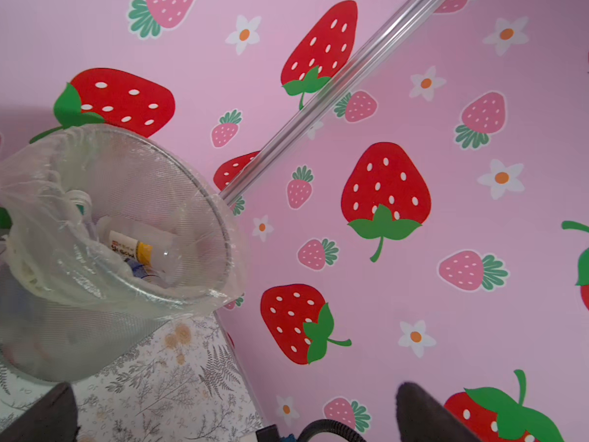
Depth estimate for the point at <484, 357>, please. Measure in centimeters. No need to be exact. 62 cm.
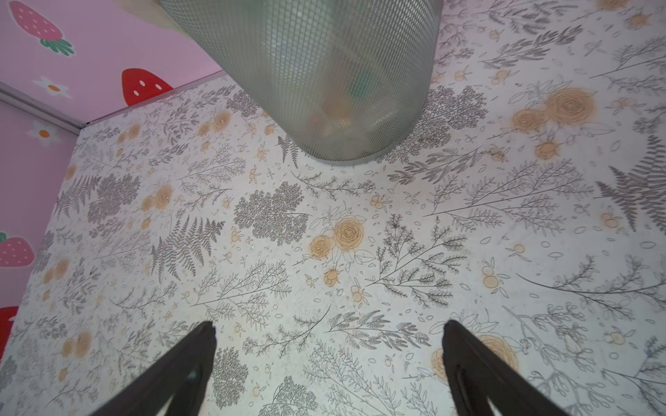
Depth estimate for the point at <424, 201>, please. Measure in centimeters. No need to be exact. 28 cm.
